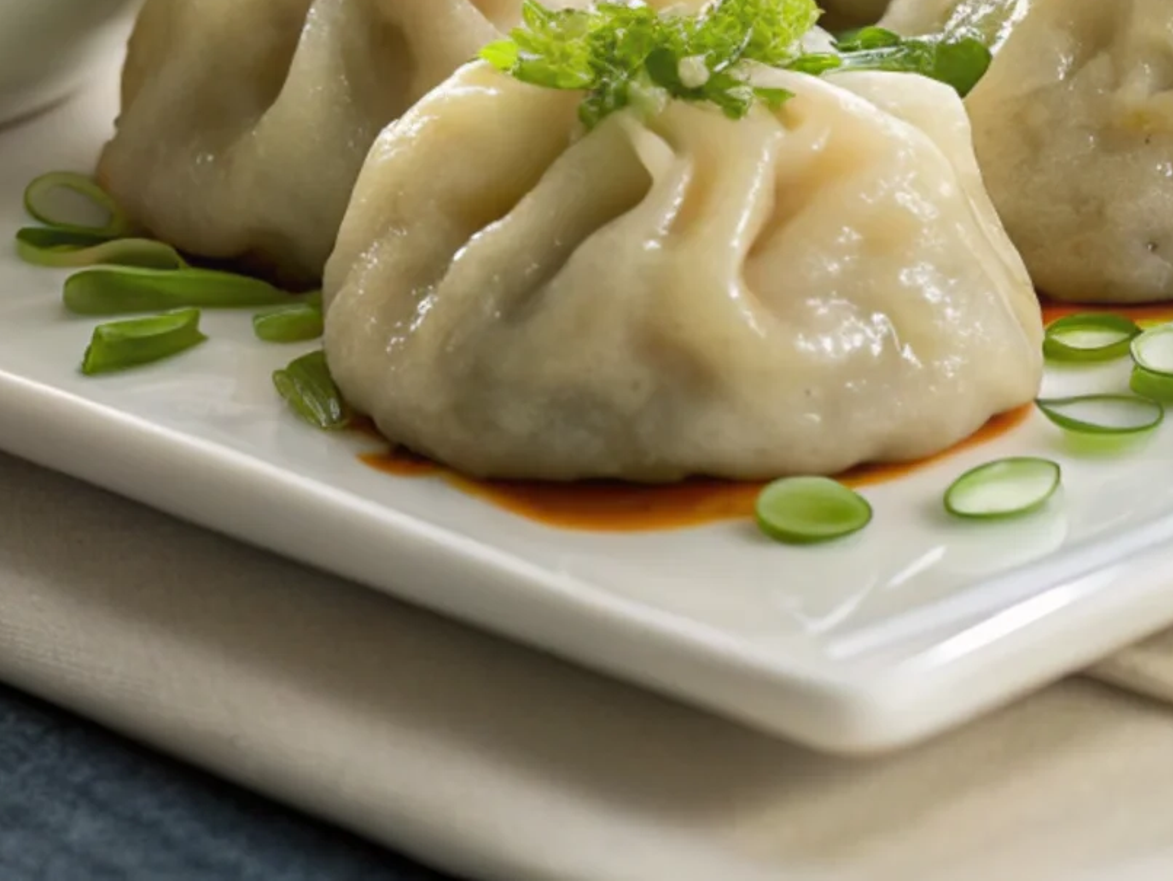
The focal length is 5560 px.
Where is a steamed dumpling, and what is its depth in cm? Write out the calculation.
Pixel: (680, 280)
Endpoints: (325, 291), (1028, 280)
Size in the image = √((1028 - 325)² + (291 - 280)²) = 703 px
Actual size ≈ 6.2 cm
Distance from the camera = focal length · actual size / size in the image = 5560 · 6.2 / 703 = 49.0 cm
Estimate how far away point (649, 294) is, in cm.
48.4
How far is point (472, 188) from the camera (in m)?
0.499
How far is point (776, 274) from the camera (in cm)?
48.7
